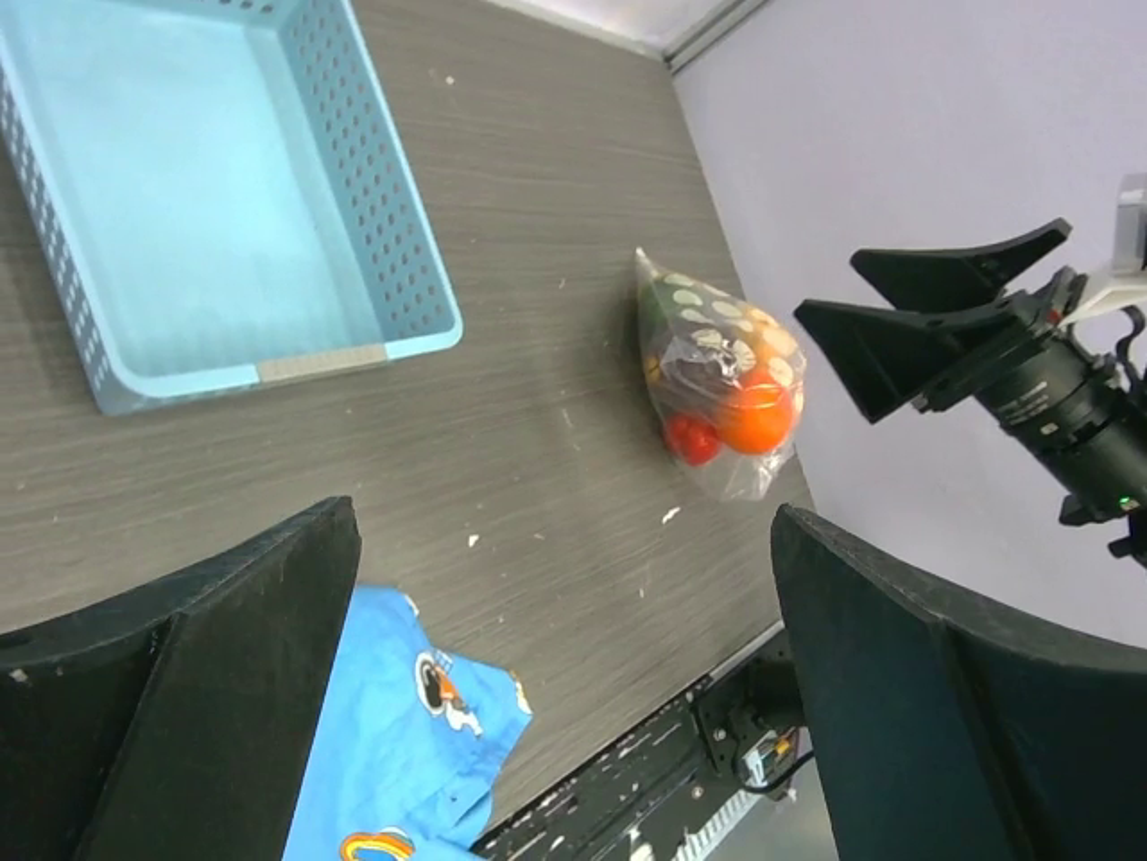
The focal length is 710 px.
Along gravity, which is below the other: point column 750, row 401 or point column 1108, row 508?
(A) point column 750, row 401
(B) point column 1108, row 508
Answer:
A
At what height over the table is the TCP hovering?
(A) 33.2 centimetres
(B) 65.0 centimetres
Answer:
A
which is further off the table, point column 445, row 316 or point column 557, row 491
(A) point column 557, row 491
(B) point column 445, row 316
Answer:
B
